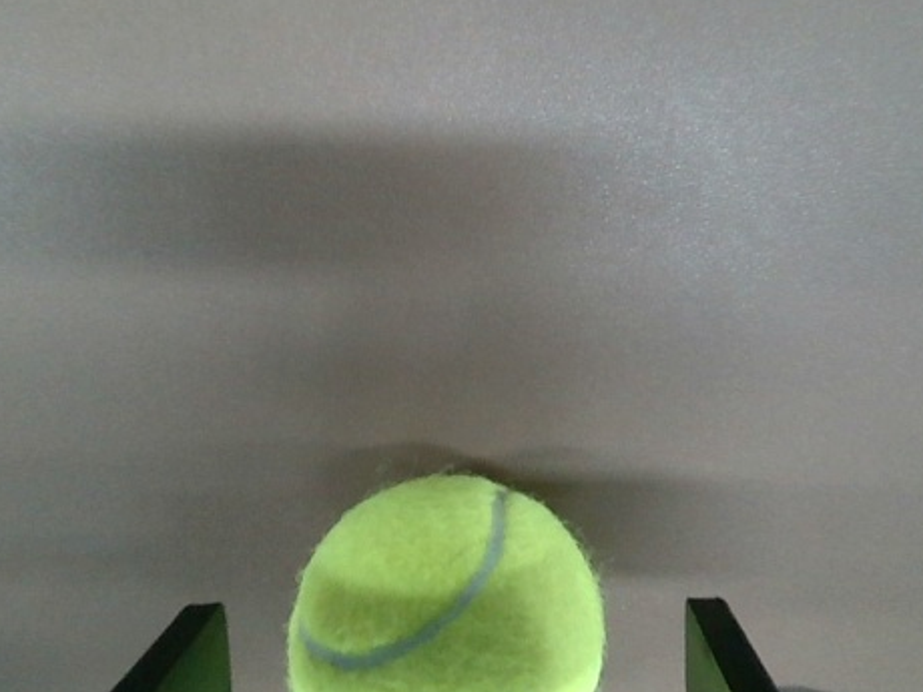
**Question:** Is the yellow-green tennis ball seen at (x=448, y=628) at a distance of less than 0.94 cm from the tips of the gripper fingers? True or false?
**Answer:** false

